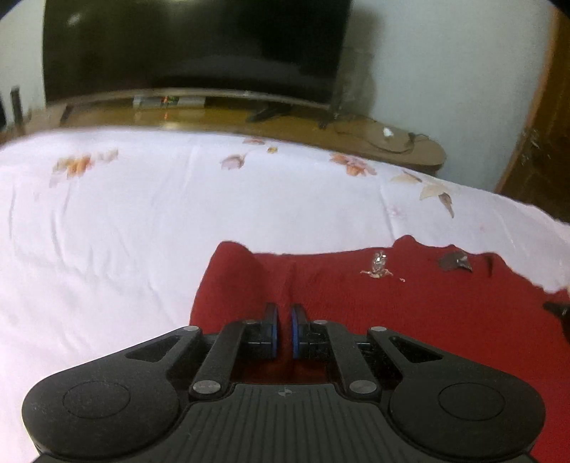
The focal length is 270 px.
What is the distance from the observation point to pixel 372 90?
869 millimetres

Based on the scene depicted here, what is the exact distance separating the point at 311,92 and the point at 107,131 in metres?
0.577

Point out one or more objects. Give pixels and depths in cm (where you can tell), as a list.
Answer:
- large dark curved TV (192, 46): 60.1 cm
- small red knitted sweater (409, 310): 17.6 cm
- brown wooden door (545, 142)
- wooden TV stand (285, 124): 70.5 cm
- white floral bed sheet (124, 220): 20.9 cm

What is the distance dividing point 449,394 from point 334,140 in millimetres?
710

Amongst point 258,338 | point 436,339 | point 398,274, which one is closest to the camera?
point 258,338

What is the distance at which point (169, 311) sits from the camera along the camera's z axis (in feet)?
0.517

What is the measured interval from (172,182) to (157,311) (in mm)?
159

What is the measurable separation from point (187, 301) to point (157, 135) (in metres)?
0.298

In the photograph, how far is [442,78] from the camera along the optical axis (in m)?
0.775

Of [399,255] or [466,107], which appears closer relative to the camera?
[399,255]

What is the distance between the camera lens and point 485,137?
0.890 metres

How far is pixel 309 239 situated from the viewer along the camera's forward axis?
0.233 m

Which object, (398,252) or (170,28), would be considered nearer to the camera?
(398,252)

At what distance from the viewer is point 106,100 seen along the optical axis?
729 millimetres

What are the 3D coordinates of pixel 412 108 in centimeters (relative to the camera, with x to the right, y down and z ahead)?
(51.6, -54.8, 89.1)

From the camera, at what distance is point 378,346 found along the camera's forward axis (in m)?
0.083

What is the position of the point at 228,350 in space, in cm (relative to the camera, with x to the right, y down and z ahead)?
(-1.8, 3.4, 8.0)

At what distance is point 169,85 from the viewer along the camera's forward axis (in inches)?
26.95
